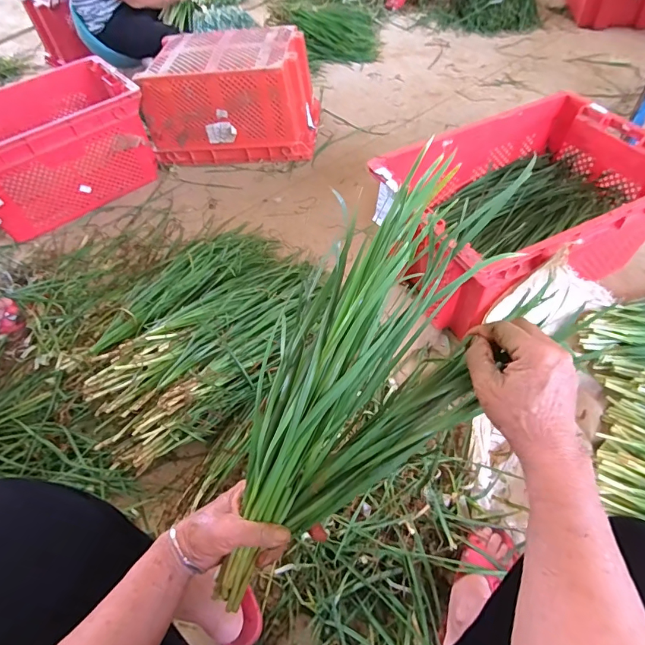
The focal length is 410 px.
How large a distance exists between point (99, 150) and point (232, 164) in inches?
17.97

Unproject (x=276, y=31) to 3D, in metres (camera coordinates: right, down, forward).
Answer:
(-0.170, -1.071, 1.520)

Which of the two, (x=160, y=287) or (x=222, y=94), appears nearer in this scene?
(x=160, y=287)

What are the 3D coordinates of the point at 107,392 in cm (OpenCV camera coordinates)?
(-49.3, 16.2, 94.8)

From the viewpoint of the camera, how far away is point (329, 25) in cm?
219.1

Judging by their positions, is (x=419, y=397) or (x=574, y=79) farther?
(x=574, y=79)

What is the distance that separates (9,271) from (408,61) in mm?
1971

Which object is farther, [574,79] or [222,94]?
[574,79]

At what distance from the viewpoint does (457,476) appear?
0.829 meters

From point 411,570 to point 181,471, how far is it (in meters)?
0.512

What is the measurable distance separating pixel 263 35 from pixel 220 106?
325 mm

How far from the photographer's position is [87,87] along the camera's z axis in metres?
1.664

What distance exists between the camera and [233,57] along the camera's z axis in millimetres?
1444

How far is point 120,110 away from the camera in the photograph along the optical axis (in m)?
1.372

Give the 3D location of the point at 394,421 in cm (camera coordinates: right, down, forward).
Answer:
(7.1, 9.8, 40.6)

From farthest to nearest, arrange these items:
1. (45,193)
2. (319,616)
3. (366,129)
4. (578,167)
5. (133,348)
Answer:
1. (366,129)
2. (45,193)
3. (578,167)
4. (133,348)
5. (319,616)

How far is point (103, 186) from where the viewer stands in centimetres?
148.9

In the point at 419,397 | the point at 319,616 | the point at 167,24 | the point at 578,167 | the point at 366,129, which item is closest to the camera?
the point at 419,397

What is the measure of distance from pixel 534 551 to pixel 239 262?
102.0 centimetres

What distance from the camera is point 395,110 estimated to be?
5.825 ft

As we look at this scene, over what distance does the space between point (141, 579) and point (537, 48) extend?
257.4 centimetres

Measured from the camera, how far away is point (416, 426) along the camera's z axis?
1.320ft

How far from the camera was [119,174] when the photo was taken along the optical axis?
1492 mm
